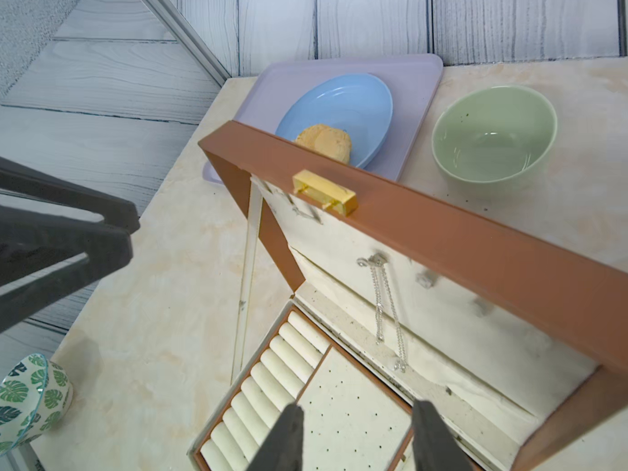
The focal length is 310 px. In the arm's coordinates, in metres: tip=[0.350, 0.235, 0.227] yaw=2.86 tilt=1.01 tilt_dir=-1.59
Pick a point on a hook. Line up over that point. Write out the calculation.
Hook: pixel (375, 258)
Where the gripper would land: (448, 409)
Offset right in the picture ≈ -0.007 m
Offset up in the picture ≈ 0.065 m
Picture right, in the arm's axes = (cos(yaw), sin(yaw)) = (cos(2.86), sin(2.86)) = (-0.961, 0.278)
Picture up, in the arm's axes = (-sin(yaw), cos(yaw)) = (-0.278, -0.961)
Move = offset right × picture right + offset up × picture up = -0.007 × (-0.961, 0.278) + 0.065 × (-0.278, -0.961) = (-0.011, -0.064) m
New position = tip + move = (0.350, 0.235) + (-0.011, -0.064) = (0.339, 0.171) m
Distance to move = √((-0.011)² + (-0.064)²) = 0.065 m
Lined up before the move (within 0.02 m)? 0.065 ≥ 0.02, so no
